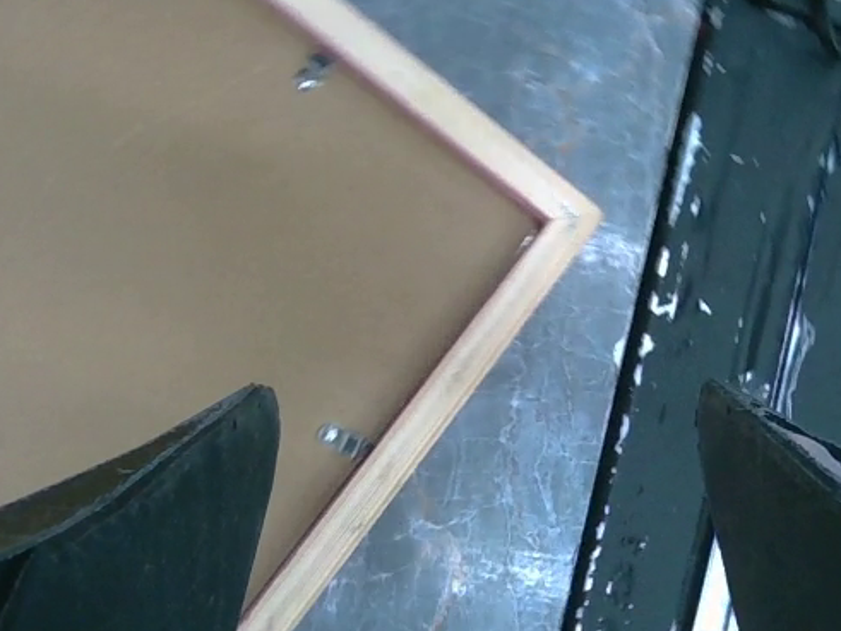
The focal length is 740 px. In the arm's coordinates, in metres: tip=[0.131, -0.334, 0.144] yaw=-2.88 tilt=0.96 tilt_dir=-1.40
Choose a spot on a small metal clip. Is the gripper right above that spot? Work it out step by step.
Small metal clip: at (348, 443)
Spot straight below the gripper: (444, 383)
Gap right in the picture ≈ -0.036 m
Gap up in the picture ≈ -0.021 m
Picture right, in the arm's axes = (cos(yaw), sin(yaw)) = (cos(-2.88), sin(-2.88)) = (-0.966, -0.259)
Picture up, in the arm's axes = (-sin(yaw), cos(yaw)) = (0.259, -0.966)
Move = gap right × picture right + gap up × picture up = -0.036 × (-0.966, -0.259) + (-0.021) × (0.259, -0.966) = (0.029, 0.030) m
Target = tip + move = (0.131, -0.334) + (0.029, 0.030) = (0.160, -0.304) m
Length of the move = √(0.029² + 0.030²) = 0.042 m
Lined up (within 0.02 m)? 0.042 ≥ 0.02, so no
